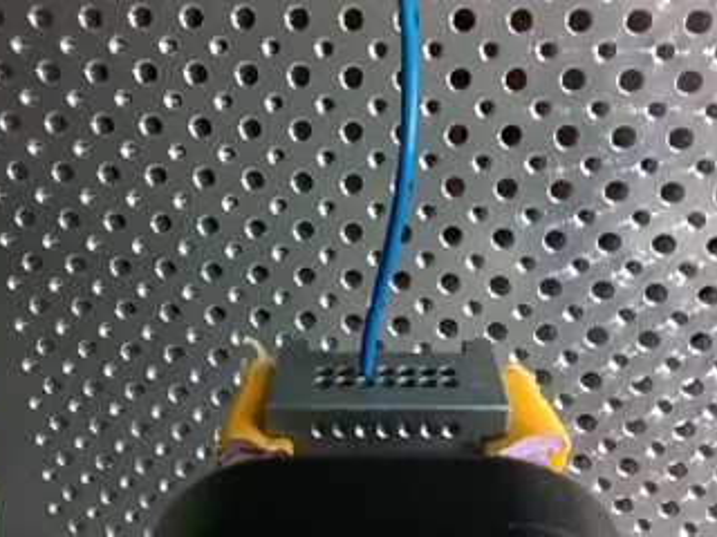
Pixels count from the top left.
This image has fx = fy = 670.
As far as I can tell, pixel 200,466 is 32.1 cm from the camera.
The camera is separated from pixel 435,171 by 26.1 cm.
Relative to the camera, pixel 373,417 sits at a depth of 11.6 cm.
The range from the camera to pixel 364,128 is 26.0 cm.
The distance of pixel 435,171 from pixel 79,399 is about 19.6 cm.
The vector from pixel 364,128 to pixel 373,417 has a length of 16.4 cm.
The distance of pixel 90,466 from pixel 200,466 is about 5.5 cm.
